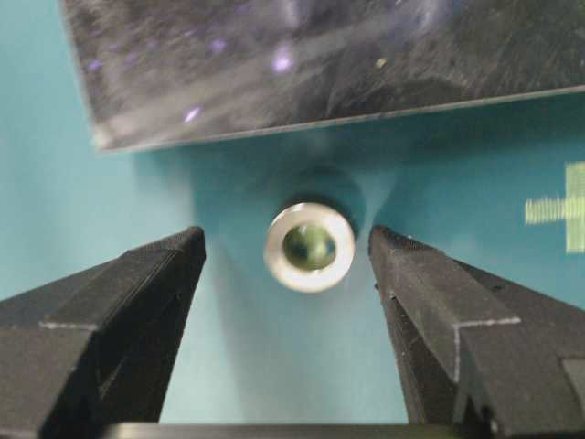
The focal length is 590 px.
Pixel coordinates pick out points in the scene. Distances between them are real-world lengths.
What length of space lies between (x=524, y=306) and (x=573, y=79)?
5.5cm

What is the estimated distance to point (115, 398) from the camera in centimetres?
11.9

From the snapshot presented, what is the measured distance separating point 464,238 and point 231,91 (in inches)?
3.02

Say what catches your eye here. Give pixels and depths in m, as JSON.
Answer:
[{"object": "teal desk", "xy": [275, 367], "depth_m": 0.185}, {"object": "washer", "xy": [310, 248], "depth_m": 0.167}, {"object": "metal plate", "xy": [320, 64], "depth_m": 0.126}]

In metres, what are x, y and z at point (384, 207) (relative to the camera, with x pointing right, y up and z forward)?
(0.026, 0.006, 0.163)

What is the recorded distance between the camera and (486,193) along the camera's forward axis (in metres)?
0.158

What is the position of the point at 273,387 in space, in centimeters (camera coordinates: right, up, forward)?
(-0.5, -5.0, 18.8)

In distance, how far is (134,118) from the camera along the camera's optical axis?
13.5cm

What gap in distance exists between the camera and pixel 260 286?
0.175 meters

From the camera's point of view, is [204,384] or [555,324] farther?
[204,384]

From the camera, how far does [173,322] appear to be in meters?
0.132

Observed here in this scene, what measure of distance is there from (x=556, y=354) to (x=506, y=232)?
3.40 inches

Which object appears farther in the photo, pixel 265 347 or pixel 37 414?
pixel 265 347

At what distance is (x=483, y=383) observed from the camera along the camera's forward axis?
0.081m

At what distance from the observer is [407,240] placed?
0.136m

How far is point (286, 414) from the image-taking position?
0.191 metres

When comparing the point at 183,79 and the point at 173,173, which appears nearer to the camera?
the point at 183,79
